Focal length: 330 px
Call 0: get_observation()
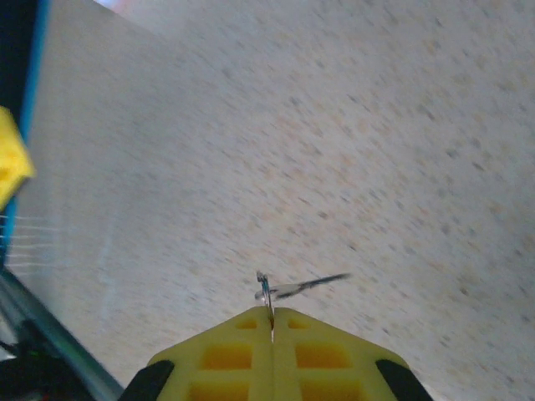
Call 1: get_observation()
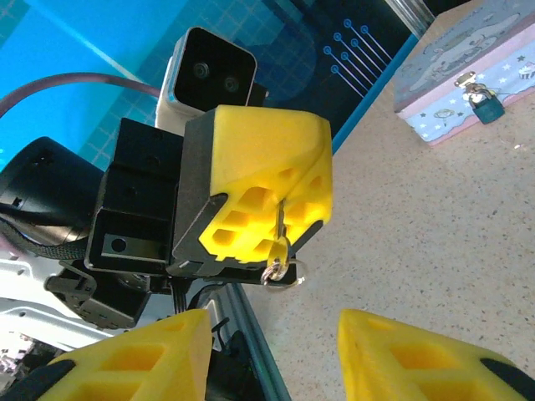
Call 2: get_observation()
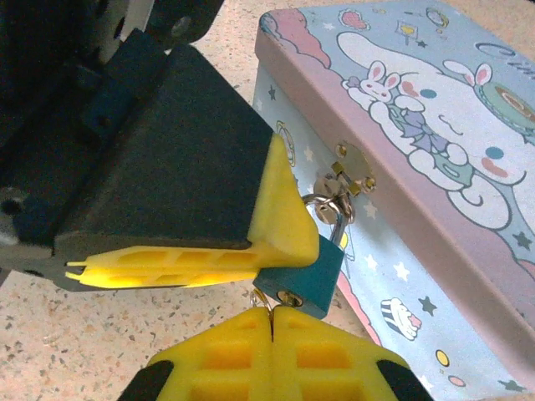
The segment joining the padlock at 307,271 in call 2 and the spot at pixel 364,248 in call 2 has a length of 4 centimetres.
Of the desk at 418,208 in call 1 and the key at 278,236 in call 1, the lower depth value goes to the key.
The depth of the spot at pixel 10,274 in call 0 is 53 centimetres.
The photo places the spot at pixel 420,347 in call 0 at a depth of 15 centimetres.
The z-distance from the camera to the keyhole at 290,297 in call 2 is 10 centimetres.
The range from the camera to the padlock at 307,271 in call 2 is 10 centimetres.
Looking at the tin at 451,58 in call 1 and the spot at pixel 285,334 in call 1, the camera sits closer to the tin at 451,58 in call 1.
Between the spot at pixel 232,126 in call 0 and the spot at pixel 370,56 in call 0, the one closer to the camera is the spot at pixel 370,56 in call 0.
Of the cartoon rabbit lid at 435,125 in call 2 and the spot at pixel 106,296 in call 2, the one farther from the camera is the spot at pixel 106,296 in call 2.
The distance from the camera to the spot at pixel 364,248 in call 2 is 13 centimetres.
